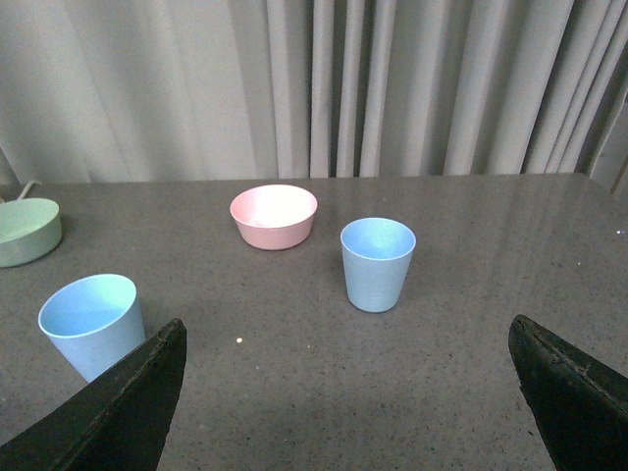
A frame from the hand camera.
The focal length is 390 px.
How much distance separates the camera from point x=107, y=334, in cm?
The camera is 31.2 cm from point x=107, y=334.
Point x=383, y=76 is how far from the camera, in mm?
Looks like 605 mm.
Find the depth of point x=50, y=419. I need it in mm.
The camera is 65 mm from point x=50, y=419.
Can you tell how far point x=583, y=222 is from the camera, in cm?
58.5 cm, roughly.
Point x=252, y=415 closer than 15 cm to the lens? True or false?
False
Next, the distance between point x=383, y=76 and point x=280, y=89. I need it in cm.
I'd say 16.2 cm.
